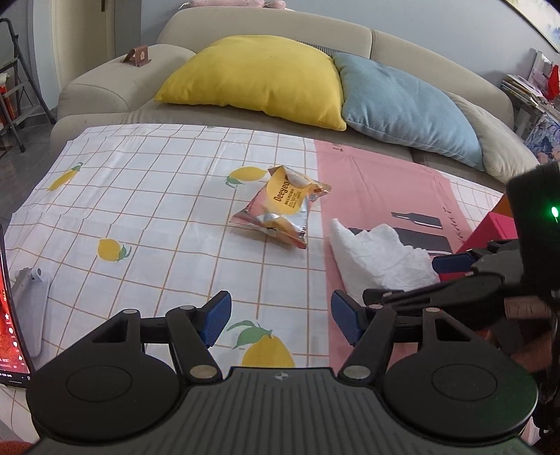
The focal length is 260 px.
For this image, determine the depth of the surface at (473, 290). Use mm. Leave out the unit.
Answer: 125
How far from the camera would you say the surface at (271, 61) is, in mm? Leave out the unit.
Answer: 501
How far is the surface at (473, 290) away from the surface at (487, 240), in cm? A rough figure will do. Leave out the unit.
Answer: 14
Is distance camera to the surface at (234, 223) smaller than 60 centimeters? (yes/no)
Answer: Yes.
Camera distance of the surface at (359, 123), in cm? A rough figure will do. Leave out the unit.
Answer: 50
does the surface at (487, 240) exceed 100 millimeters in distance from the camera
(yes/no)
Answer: Yes.
